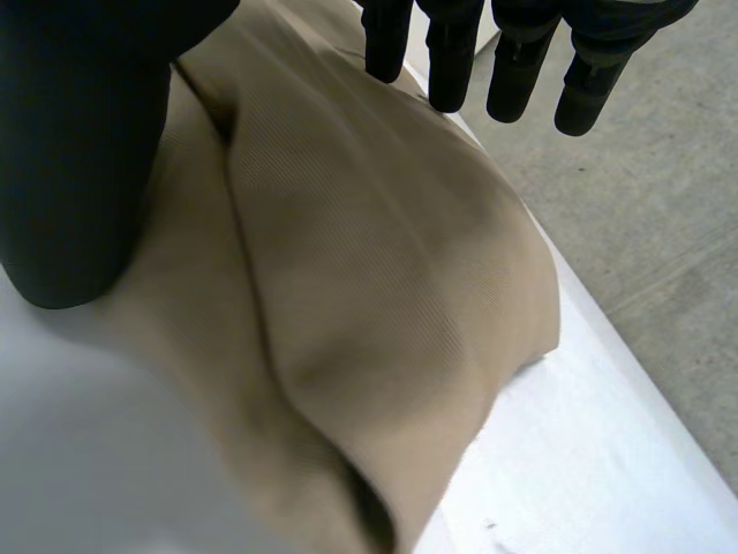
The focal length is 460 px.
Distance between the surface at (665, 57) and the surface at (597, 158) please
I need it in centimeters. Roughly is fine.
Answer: 17 cm.
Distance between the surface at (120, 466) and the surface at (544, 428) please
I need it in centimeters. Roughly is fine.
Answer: 20 cm.
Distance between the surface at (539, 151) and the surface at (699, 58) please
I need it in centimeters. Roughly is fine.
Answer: 24 cm.
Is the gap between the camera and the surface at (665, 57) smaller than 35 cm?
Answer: Nope.
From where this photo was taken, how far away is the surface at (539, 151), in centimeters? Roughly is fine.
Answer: 77 cm.
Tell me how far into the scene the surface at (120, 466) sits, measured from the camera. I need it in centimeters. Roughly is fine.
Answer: 11 cm.
